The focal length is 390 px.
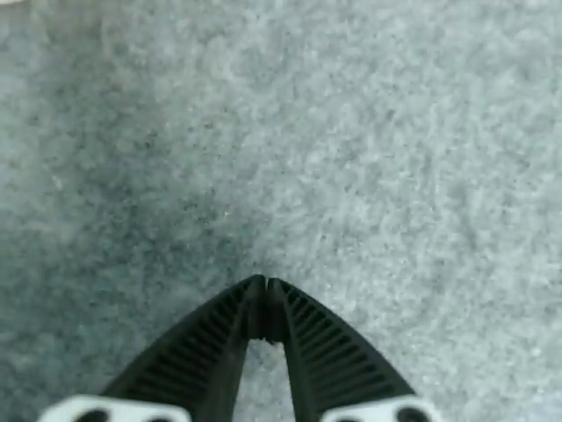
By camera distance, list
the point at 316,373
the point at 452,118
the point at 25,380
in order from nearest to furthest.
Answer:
1. the point at 316,373
2. the point at 25,380
3. the point at 452,118

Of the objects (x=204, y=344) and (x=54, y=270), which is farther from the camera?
(x=54, y=270)

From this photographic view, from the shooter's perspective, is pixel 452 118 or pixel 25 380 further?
pixel 452 118

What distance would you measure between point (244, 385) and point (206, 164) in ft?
0.242

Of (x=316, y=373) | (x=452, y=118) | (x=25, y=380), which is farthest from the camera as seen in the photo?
(x=452, y=118)

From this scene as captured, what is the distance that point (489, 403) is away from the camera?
0.435 ft

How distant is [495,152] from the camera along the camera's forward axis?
5.76 inches

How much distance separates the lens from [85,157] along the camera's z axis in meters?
0.135

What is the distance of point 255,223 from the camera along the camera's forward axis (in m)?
0.135

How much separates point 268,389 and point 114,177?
87 millimetres

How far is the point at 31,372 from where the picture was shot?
0.403 ft

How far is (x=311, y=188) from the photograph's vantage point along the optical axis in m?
0.139

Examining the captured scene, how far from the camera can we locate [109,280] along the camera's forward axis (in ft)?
0.424

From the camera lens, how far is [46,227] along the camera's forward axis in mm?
130

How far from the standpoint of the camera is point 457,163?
145 millimetres

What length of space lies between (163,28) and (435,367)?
0.151 m

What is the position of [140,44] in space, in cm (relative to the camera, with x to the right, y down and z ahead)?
(-5.4, -5.9, 14.2)

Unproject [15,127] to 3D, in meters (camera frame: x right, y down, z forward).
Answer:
(-0.093, -0.028, 0.133)

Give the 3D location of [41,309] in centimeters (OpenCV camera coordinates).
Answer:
(-7.9, 3.1, 12.6)

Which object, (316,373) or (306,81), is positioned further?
(306,81)

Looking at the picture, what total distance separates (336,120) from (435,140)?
0.037 m

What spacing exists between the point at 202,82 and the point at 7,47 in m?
0.069

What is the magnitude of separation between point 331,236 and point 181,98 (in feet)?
0.236
